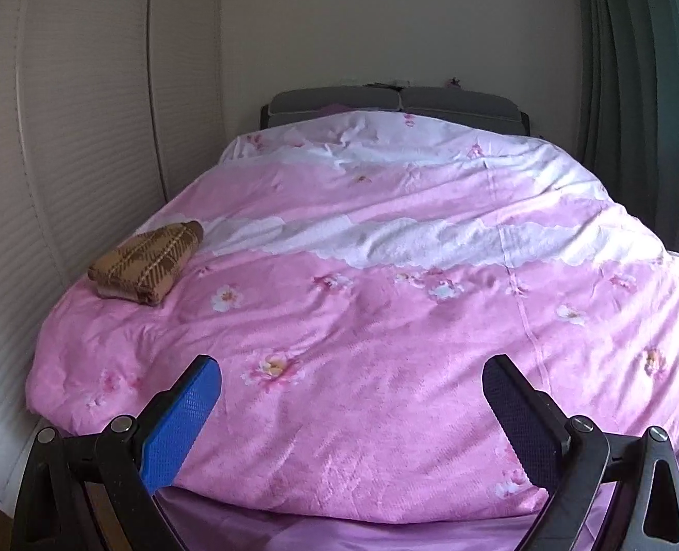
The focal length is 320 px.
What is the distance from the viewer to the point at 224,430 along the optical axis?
332mm

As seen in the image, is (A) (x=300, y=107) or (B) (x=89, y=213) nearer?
(B) (x=89, y=213)

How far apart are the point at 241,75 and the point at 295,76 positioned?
45.1 cm

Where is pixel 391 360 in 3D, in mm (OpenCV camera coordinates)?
(66, 110, 395)

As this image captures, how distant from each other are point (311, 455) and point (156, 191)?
1.78m

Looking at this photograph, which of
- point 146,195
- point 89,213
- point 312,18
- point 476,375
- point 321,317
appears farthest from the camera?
point 312,18

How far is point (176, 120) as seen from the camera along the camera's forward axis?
1637 millimetres

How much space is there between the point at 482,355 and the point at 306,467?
27.1 centimetres

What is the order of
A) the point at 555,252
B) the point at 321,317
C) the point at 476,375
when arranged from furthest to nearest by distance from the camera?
the point at 555,252 > the point at 321,317 > the point at 476,375

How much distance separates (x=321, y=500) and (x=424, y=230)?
527 mm

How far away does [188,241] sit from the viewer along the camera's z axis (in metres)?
0.65

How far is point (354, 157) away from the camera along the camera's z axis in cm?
92.0

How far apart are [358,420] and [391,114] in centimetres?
98.1

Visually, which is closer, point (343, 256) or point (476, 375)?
point (476, 375)

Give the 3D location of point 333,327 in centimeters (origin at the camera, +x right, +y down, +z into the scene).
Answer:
(-0.9, 7.6, 46.4)

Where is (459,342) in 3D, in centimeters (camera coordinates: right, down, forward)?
(16.7, 9.5, 41.7)

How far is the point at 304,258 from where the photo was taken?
23.83 inches

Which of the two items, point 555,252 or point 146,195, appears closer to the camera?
point 555,252

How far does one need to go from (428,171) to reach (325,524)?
2.683ft

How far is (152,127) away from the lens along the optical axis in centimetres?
142.6

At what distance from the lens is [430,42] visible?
1.80 m

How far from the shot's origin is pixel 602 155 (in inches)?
63.50

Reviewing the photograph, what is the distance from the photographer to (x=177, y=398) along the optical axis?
0.09 meters
